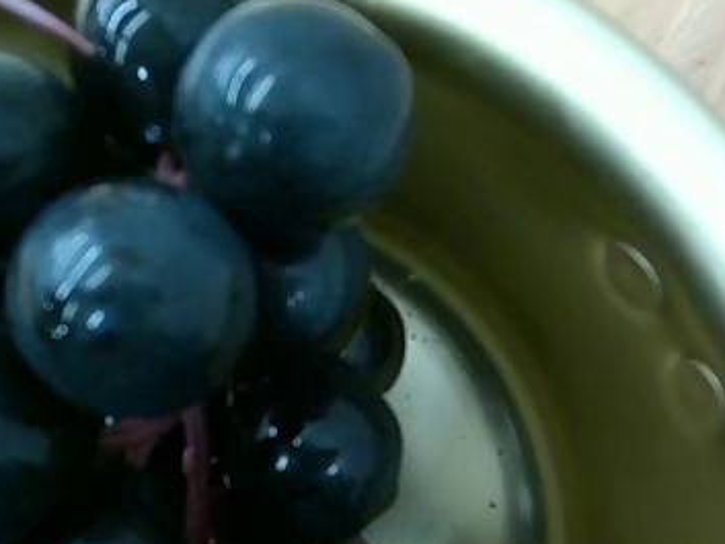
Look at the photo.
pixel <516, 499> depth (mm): 142
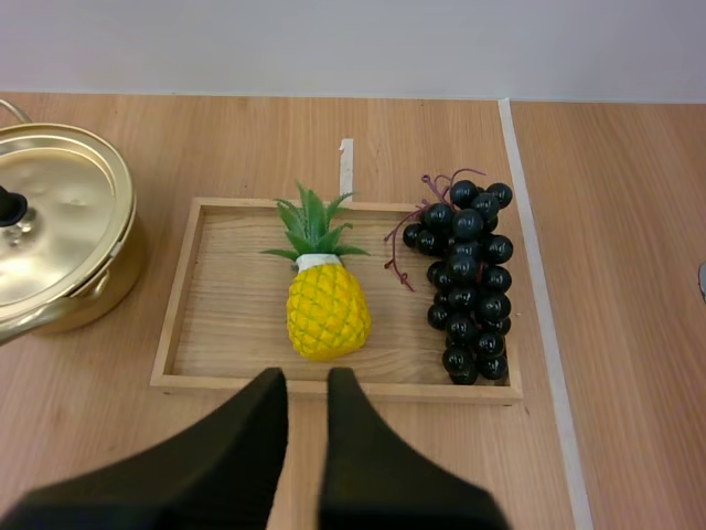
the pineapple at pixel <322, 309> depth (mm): 278
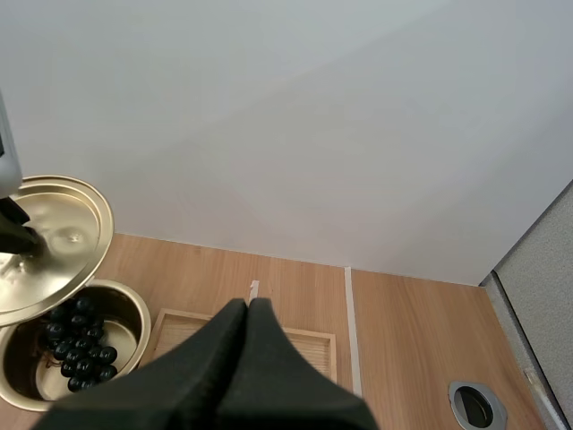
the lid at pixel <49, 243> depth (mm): 339
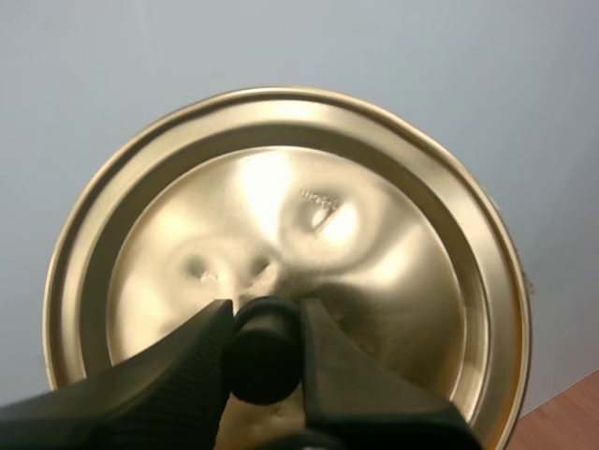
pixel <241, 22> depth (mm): 288
